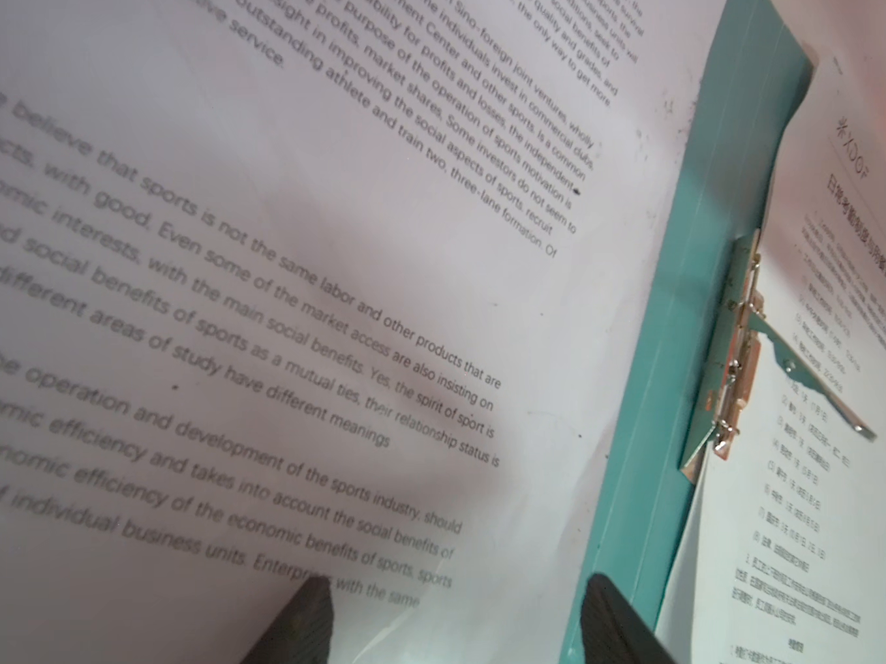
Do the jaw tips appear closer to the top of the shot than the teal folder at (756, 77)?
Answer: no
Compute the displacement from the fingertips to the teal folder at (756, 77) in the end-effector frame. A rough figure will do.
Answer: 14 centimetres to the right, 10 centimetres up, 16 centimetres forward
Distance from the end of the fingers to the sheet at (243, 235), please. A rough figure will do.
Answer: 9 centimetres
